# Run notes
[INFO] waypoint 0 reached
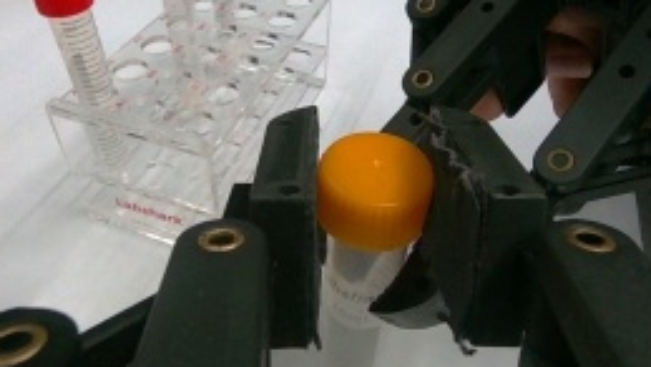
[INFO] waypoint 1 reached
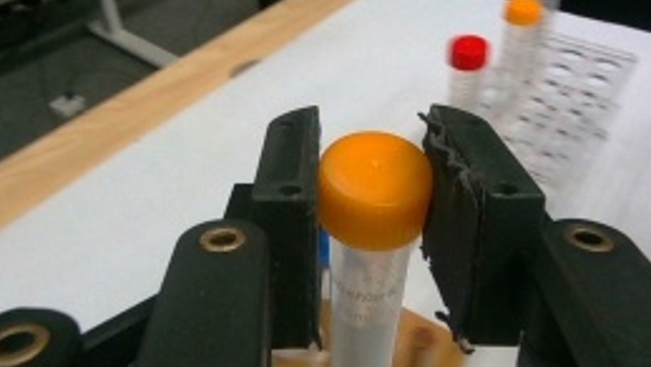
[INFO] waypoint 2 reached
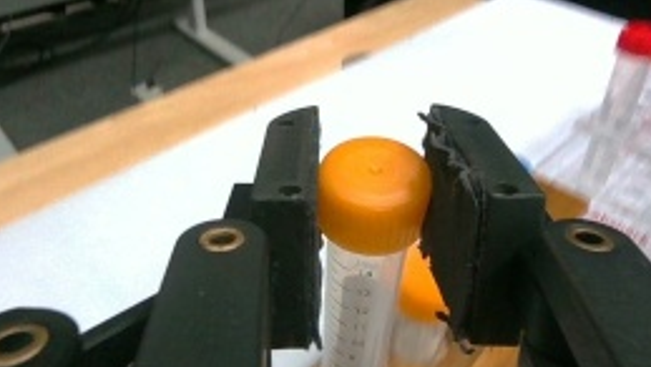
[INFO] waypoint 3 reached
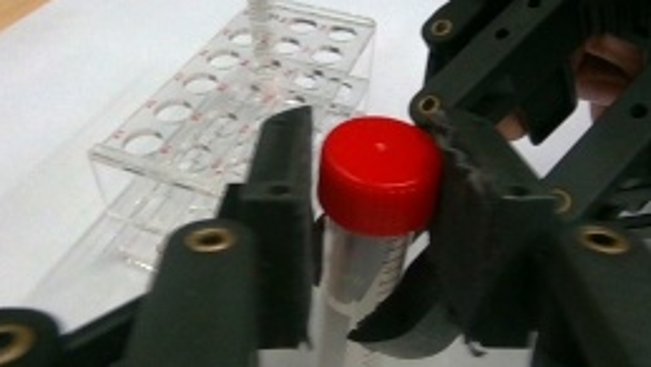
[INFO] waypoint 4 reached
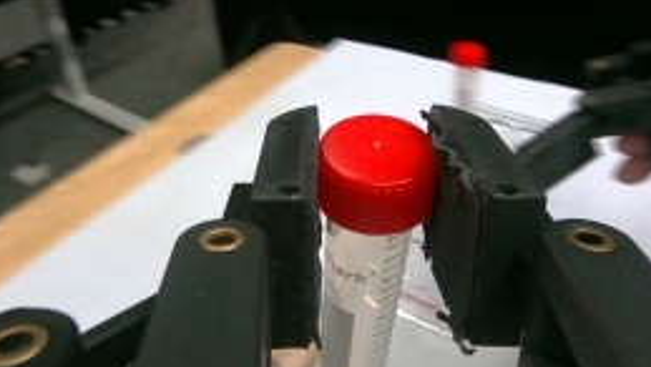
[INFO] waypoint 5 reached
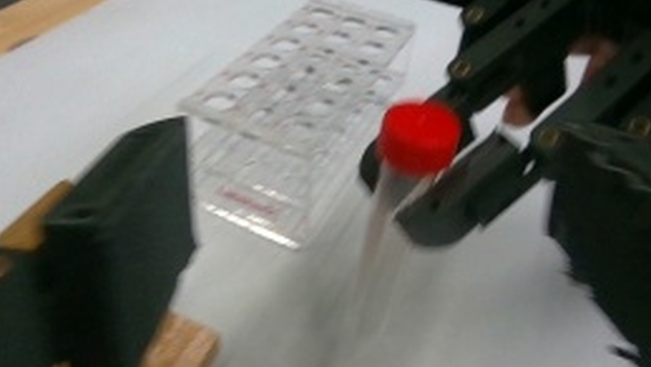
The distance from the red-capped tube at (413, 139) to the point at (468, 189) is 23 millimeters.
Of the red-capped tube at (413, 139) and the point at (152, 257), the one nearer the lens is the point at (152, 257).
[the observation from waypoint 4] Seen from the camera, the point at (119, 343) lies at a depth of 68 millimeters.
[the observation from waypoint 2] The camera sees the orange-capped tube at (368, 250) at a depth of 95 millimeters.
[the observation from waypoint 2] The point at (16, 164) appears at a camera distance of 411 millimeters.
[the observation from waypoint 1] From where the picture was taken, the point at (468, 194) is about 75 millimeters away.
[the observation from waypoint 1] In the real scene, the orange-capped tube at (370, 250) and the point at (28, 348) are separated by 52 millimeters, point to point.
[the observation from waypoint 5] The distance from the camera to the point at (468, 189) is 151 millimeters.
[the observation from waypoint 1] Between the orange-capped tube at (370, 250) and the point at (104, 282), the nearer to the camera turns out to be the orange-capped tube at (370, 250).
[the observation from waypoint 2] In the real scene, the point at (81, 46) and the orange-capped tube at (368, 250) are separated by 2017 millimeters, point to point.
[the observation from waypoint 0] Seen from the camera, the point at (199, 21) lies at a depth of 288 millimeters.
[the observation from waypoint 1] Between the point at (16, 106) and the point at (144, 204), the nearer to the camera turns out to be the point at (144, 204).
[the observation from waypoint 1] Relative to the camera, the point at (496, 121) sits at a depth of 324 millimeters.
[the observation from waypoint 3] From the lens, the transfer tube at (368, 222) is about 89 millimeters away.
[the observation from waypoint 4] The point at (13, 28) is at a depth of 1619 millimeters.
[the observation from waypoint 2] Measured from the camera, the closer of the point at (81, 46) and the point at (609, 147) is the point at (609, 147).
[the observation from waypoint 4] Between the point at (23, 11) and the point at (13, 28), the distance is 62 millimeters.
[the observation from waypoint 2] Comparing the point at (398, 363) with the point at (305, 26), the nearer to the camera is the point at (398, 363).
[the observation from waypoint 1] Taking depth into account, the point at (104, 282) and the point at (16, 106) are 1491 millimeters apart.
